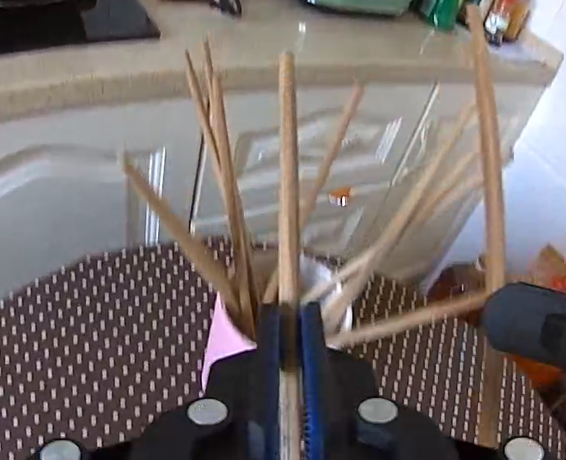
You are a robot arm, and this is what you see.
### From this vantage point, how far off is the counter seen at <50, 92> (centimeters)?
41.6 cm

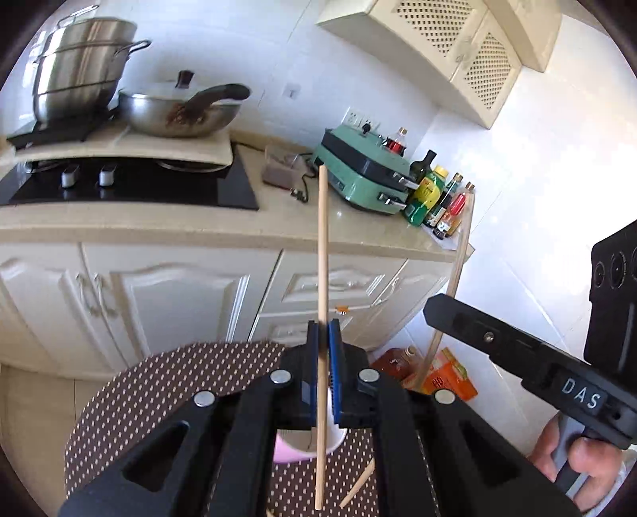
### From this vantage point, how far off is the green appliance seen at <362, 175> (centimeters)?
62.7 cm

